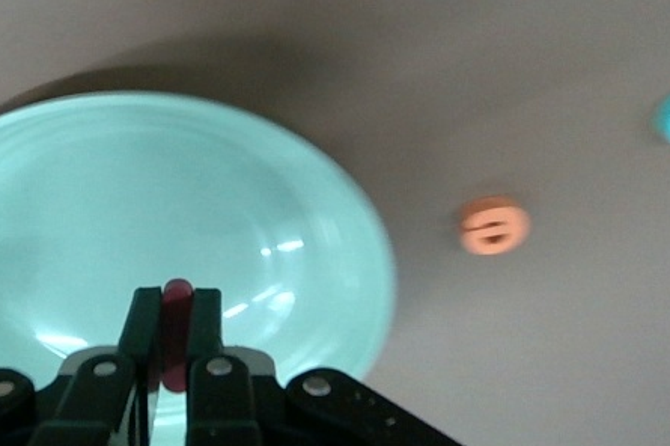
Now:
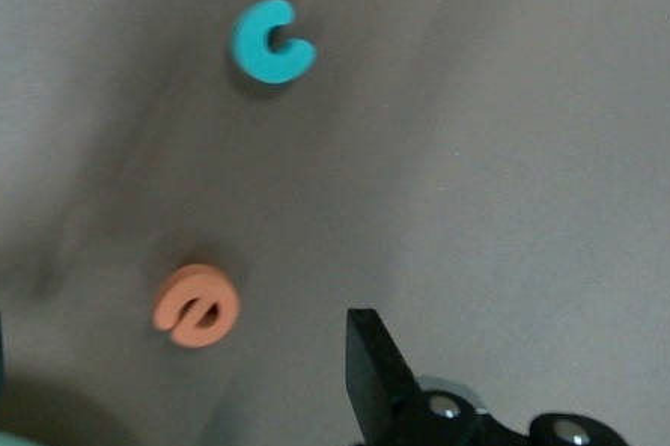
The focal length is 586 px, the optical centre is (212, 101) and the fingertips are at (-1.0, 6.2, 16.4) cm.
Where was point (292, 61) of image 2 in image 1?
out of view
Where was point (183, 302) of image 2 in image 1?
[485, 223]
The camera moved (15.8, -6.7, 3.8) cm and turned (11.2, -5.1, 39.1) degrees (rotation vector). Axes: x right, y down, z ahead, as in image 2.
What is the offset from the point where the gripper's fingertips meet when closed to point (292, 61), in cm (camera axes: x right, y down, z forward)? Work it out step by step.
Match in image 1: out of view, so can't triangulate
Estimated depth ≈ 17.7 cm
Right of the camera = (x − centre x) × depth / focal length = (292 − 212) × 17.7 / 586 = 2.4 cm
Down from the camera = (y − centre y) × depth / focal length = (61 − 101) × 17.7 / 586 = -1.2 cm
From the fingertips = (right, down, depth) − fingertips = (2.4, -1.2, 17.7) − (-1.0, 6.2, 16.4) = (3.4, -7.4, 1.3) cm
Is that point where the fingertips would close? no
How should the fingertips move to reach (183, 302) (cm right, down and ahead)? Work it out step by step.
Match in image 1: (485, 223)
Lens distortion: small
With the camera's turn undone = (485, 223) rotated by (-11.2, 5.1, -39.1) degrees = (613, 109)
Parallax in x = 613 − 183 = 430 px
Pixels from centre = 613 − 212 = 401 px
Depth = (focal length × move right − pixels from centre × move ahead) / parallax = (586 × 15.8 − 401 × 3.8) / 430 = (9258.8 − 1523.8) / 430 = 7735 / 430 = 18.0 cm
Right of the camera = (x − centre x) × depth / focal length = (183 − 212) × 18.0 / 586 = -0.9 cm
Down from the camera = (y − centre y) × depth / focal length = (302 − 101) × 18.0 / 586 = 6.2 cm
From the fingertips = (right, down, depth) − fingertips = (-0.9, 6.2, 18.0) − (-1.0, 6.2, 16.4) = (0.1, 0.0, 1.6) cm
Is that point where the fingertips would close? no
